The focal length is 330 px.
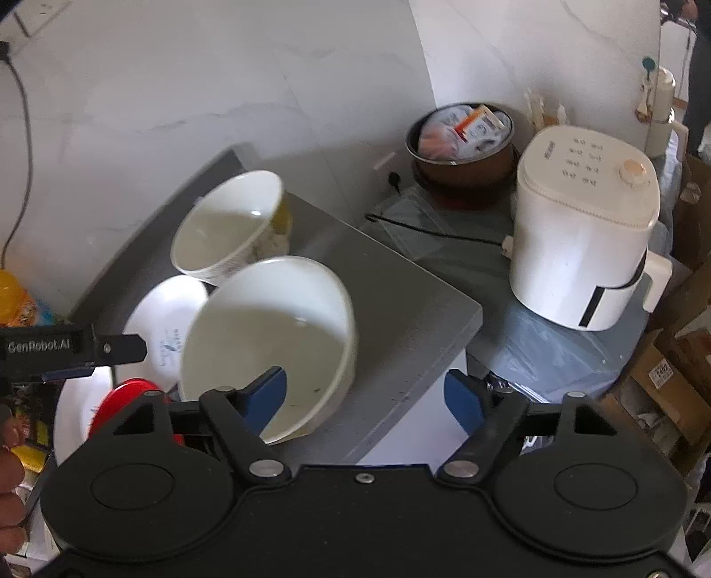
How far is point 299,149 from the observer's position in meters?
0.61

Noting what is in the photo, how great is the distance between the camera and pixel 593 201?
0.923ft

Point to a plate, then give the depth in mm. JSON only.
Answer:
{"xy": [169, 325], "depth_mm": 354}

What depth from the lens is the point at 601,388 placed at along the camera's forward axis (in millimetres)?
413

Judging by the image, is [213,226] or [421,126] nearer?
[213,226]

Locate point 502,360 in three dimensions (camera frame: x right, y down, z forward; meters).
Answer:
(0.233, 0.116, 0.530)

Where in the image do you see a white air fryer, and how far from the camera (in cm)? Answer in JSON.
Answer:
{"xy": [582, 236], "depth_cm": 30.4}

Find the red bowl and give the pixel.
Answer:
[129, 396]

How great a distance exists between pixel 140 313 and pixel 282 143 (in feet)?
1.33

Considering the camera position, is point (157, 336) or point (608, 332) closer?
point (157, 336)

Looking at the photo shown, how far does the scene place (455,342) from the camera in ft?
0.83

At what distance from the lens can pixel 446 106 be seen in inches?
24.63

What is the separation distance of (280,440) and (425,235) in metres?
0.52

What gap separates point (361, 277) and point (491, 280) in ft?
1.02

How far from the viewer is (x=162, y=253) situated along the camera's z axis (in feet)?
1.54

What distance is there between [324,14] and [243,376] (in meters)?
0.64

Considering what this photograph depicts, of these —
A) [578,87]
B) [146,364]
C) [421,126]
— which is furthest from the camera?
[421,126]

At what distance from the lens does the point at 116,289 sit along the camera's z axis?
45.5 cm

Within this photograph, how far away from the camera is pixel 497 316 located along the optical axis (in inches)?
20.54

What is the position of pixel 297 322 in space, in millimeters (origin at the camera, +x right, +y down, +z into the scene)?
(-60, 24, 275)
